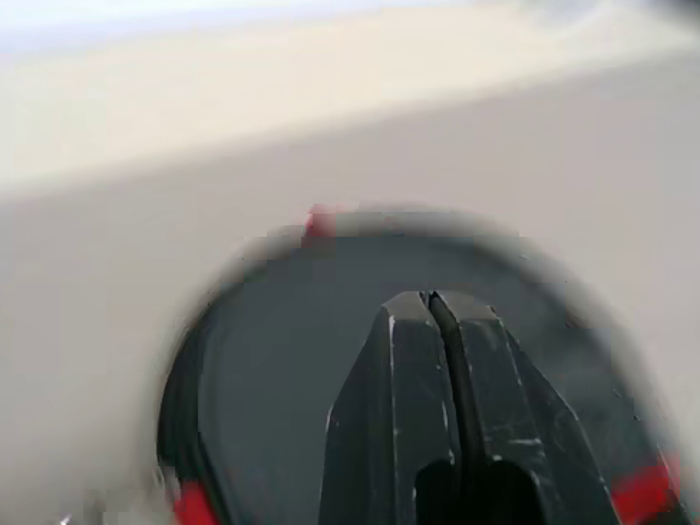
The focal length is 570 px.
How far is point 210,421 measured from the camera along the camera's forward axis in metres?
0.199

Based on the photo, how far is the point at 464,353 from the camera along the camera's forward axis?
7.2 cm

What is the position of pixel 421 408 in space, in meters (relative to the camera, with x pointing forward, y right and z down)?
(0.066, 0.008, 0.017)

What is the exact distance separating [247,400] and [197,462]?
0.087ft

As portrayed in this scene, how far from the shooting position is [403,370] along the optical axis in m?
0.070

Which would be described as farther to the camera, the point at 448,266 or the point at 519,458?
the point at 448,266

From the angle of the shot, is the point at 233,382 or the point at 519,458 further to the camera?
the point at 233,382

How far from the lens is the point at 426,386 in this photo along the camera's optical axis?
68mm

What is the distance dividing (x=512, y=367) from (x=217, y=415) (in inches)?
5.96

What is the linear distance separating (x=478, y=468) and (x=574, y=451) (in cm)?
1.1

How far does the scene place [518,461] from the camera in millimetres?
60

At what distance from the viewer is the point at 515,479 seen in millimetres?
61

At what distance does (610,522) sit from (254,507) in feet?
0.461

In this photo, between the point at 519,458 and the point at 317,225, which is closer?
the point at 519,458

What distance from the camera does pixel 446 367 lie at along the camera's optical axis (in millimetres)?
71

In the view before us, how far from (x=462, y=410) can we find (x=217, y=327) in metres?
0.180

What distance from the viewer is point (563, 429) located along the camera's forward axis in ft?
0.211

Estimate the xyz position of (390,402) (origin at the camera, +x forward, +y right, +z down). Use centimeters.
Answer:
(6.7, 0.5, 1.7)

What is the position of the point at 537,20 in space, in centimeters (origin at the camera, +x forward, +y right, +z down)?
(59.3, 20.2, -26.1)

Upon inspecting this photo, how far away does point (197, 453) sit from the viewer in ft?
0.634
